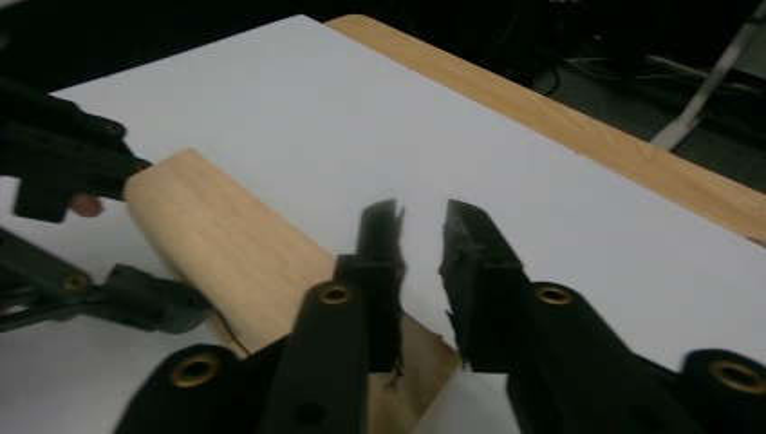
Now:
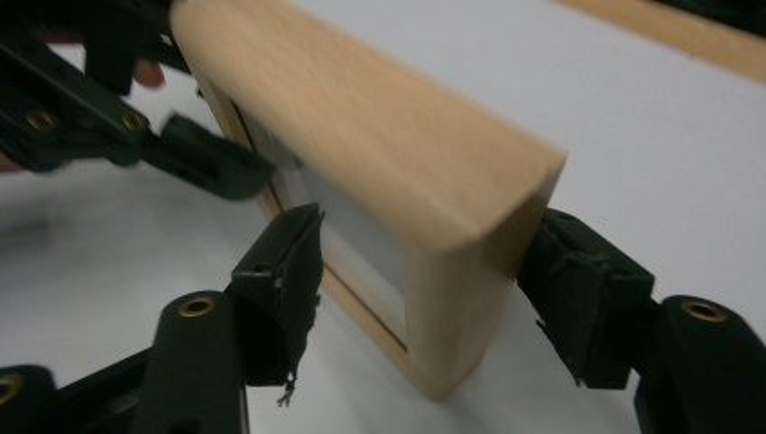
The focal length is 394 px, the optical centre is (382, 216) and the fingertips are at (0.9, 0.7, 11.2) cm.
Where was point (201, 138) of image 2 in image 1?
[146, 284]
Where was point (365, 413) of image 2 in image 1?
out of view
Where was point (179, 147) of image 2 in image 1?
[125, 299]
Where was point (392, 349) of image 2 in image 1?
out of view
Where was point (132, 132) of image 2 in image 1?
[74, 293]
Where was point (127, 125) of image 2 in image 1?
[69, 287]
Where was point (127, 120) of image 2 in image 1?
[69, 283]
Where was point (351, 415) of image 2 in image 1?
out of view
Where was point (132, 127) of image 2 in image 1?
[74, 287]
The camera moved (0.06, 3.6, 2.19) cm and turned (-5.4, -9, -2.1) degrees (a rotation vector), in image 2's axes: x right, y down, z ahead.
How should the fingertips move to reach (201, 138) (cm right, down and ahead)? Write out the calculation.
Same point in image 1: (146, 284)
Lens distortion: small
With the camera's turn undone = (146, 284) rotated by (5.4, 9, 2.1) degrees = (224, 236)
Parallax in y = 236 - 138 = 98 px
Pixels from centre = 236 - 216 = 20 px
Depth = (focal length · move down - pixels from centre · move ahead) / parallax = (394 · 3.6 - 20 · 2.19) / 98 = (1418.4 - 43.8) / 98 = 1374.6 / 98 = 14.0 cm
Right of the camera = (x - centre x) · depth / focal length = (201 - 382) · 14.0 / 394 = -6.4 cm
Down from the camera = (y - centre y) · depth / focal length = (138 - 216) · 14.0 / 394 = -2.8 cm
Offset = (right, down, depth) - fingertips = (-6.4, -2.8, 14.0) - (0.9, 0.7, 11.2) = (-7.3, -3.5, 2.8) cm
Would closing now pinch that exact spot? no
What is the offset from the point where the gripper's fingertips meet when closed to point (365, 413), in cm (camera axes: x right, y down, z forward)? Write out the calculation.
Same point in image 1: out of view, so can't triangulate
Estimated depth ≈ 15.9 cm
Right of the camera = (x - centre x) · depth / focal length = (365 - 382) · 15.9 / 394 = -0.7 cm
Down from the camera = (y - centre y) · depth / focal length = (413 - 216) · 15.9 / 394 = 8.0 cm
Offset = (right, down, depth) - fingertips = (-0.7, 8.0, 15.9) - (0.9, 0.7, 11.2) = (-1.6, 7.3, 4.7) cm
Would closing now pinch that exact spot? no
